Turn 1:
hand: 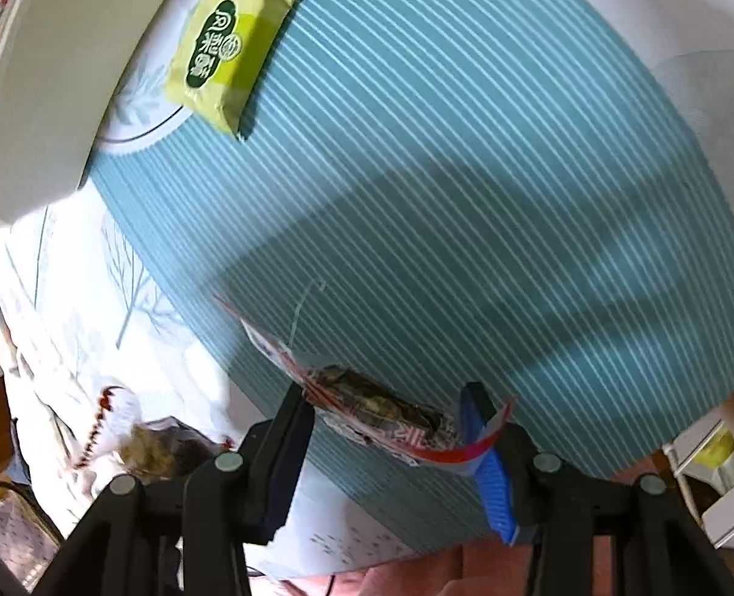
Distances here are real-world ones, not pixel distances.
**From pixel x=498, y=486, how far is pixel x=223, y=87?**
6.1 inches

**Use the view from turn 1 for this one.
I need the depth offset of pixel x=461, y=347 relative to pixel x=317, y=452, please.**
-1.8 inches

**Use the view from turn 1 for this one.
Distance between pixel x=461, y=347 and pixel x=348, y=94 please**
4.2 inches

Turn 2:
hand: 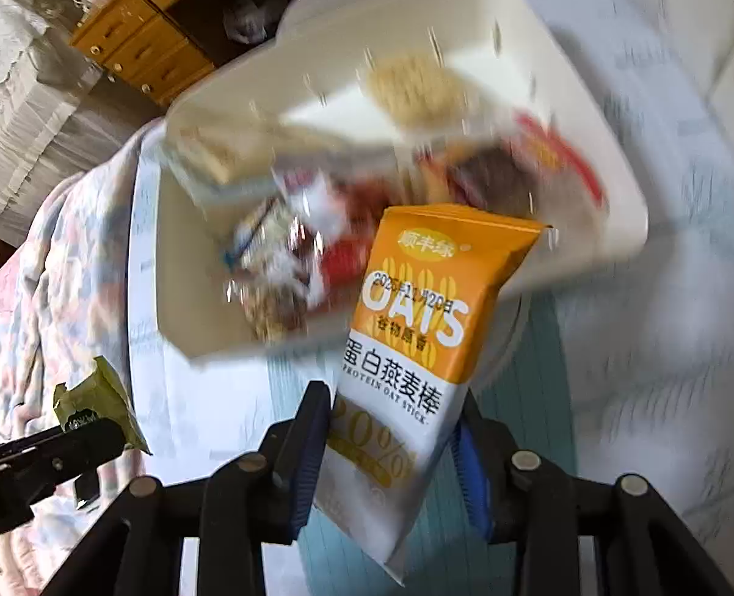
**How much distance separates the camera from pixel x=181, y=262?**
10.6 inches

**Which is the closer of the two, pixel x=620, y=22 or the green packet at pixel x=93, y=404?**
the green packet at pixel x=93, y=404

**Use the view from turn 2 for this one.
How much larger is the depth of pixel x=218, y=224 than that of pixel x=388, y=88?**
2.4 inches

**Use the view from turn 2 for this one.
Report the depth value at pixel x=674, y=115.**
8.1 inches

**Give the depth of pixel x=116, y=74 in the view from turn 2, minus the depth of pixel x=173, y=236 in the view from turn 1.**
30.8 inches

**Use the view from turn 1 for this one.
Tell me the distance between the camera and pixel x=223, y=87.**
4.7 inches

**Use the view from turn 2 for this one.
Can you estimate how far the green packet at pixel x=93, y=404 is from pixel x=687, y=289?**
14.0 inches

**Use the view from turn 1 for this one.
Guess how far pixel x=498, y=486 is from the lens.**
2.9 inches

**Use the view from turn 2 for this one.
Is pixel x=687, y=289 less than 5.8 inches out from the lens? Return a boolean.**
false

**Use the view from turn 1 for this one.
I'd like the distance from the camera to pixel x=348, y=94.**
4.8 inches

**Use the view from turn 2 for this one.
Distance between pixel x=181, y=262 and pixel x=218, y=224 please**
2.6 inches

